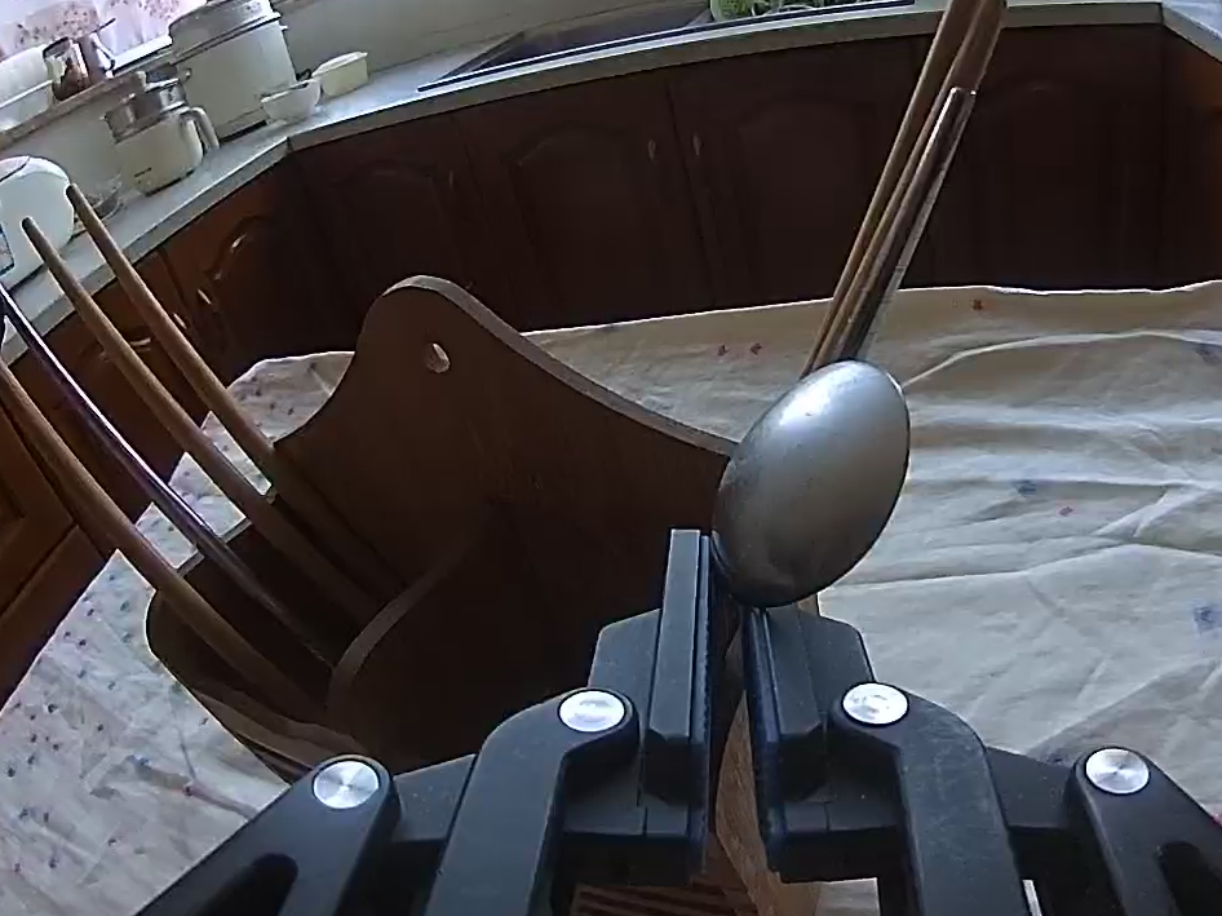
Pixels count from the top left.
How far does the metal spoon at <806, 495> extend at its longest?
Approx. 37 millimetres
Do you know how wide the metal spoon at <806, 495> is?
Approx. 22 millimetres
Guess how far the metal spoon at <806, 495> is from the lens.
Approx. 99 millimetres
